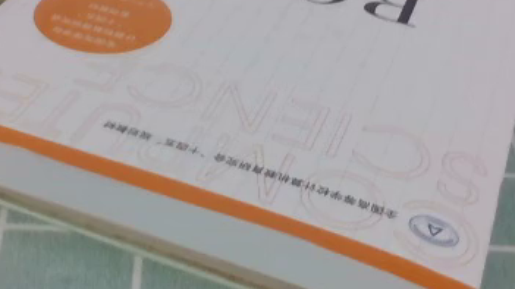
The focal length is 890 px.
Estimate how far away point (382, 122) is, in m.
0.298
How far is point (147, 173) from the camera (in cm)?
27.1
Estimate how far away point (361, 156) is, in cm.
28.4
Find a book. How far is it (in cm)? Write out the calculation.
Location: (260, 78)
Edge pixels: (2, 5), (511, 129)
Apparent span = sqrt((511 - 2)**2 + (129 - 5)**2) = 524 px
Actual span ~ 19.0 cm
Depth = focal length * actual span / apparent span = 890 * 19.0 / 524 = 32.3 cm
